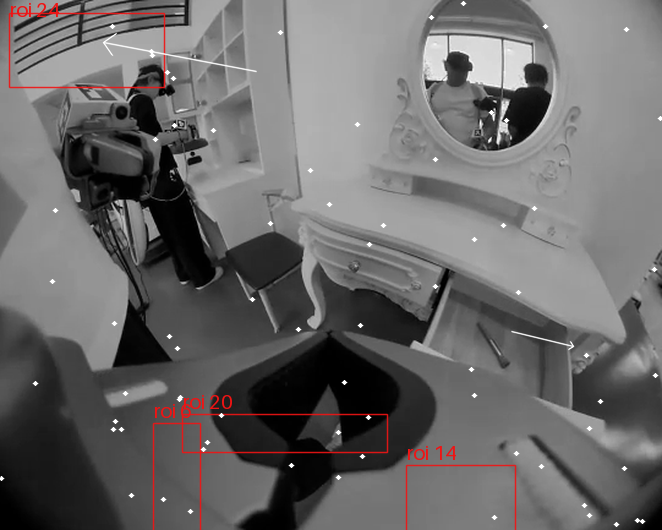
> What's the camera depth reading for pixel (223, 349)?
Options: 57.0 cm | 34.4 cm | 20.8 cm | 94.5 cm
94.5 cm
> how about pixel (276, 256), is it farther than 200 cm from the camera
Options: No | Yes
No
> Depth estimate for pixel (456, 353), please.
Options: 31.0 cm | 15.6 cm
31.0 cm
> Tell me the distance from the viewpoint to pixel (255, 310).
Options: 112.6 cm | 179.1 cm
112.6 cm
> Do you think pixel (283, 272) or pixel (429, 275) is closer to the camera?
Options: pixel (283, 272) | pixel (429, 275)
pixel (429, 275)
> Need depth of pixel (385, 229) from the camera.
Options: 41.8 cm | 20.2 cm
41.8 cm
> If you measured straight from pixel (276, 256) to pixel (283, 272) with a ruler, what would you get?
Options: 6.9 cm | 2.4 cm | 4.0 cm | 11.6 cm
11.6 cm
